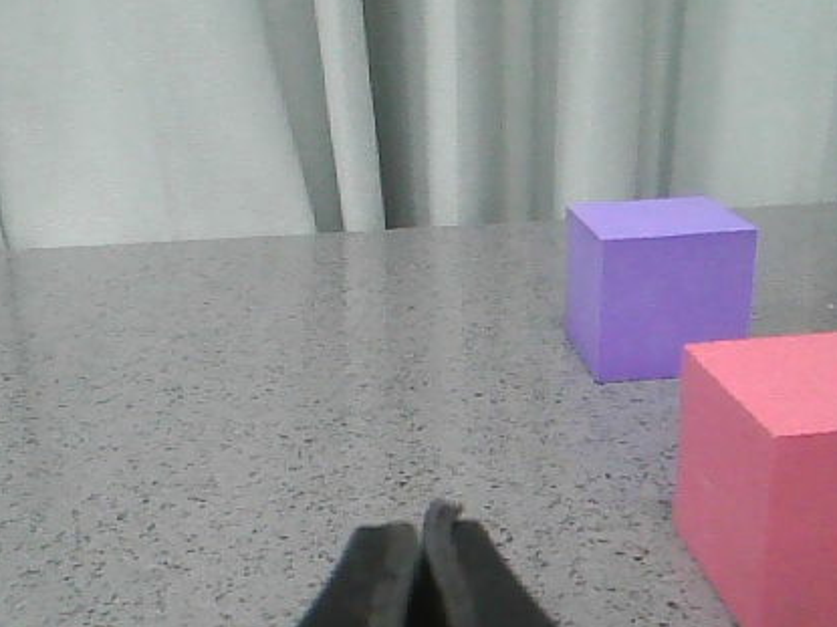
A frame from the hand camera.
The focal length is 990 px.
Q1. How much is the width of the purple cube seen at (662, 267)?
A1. Best guess: 7.6cm.

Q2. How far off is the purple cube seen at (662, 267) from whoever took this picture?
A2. The depth is 38.0cm.

